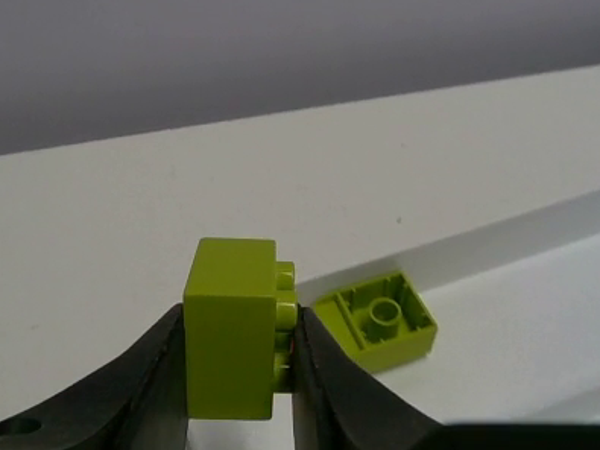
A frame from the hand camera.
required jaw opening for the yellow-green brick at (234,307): 2.4 cm.
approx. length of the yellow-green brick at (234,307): 4.2 cm.
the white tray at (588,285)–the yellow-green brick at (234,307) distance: 21.7 cm.
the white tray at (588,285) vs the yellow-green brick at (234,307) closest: The yellow-green brick.
